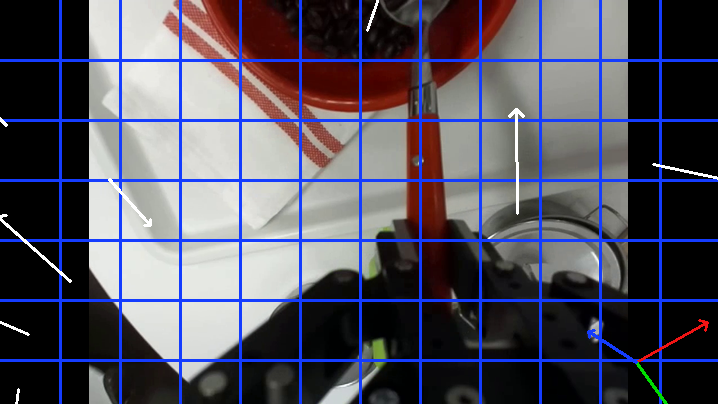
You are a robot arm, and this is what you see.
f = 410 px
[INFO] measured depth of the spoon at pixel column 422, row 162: 6.7in
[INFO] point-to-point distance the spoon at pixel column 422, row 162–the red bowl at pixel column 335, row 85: 3.9in
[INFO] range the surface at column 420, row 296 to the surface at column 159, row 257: 11.5in
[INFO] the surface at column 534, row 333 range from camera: 3.7in
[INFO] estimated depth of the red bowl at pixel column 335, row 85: 9.6in
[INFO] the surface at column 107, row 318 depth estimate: 60.6in
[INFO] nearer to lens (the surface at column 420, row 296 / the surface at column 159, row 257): The surface at column 420, row 296
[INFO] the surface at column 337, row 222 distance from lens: 12.5in
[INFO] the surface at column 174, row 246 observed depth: 13.5in
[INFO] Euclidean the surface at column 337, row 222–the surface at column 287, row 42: 5.3in
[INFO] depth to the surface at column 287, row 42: 9.9in
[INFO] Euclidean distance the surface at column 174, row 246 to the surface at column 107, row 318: 58.8in
